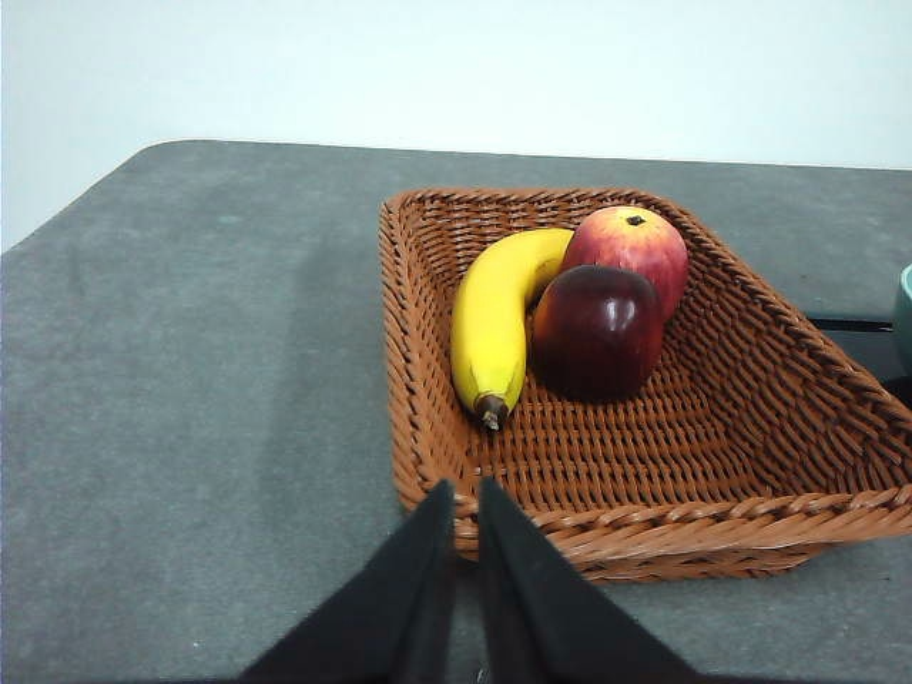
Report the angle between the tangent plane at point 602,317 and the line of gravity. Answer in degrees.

39°

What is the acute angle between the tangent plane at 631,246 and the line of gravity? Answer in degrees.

62°

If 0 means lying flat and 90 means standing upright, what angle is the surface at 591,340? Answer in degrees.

73°

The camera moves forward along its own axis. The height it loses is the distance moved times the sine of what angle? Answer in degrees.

33°

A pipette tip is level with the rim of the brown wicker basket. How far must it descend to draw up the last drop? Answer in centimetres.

5 centimetres

